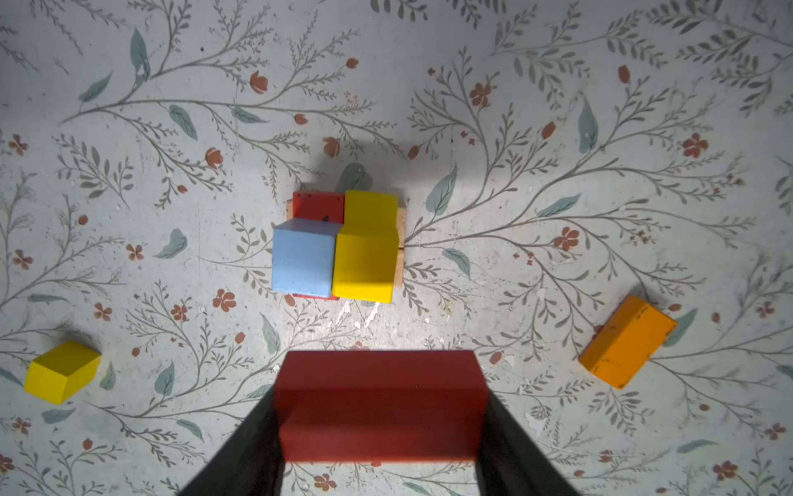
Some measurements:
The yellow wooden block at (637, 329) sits 0.186 m from the camera.
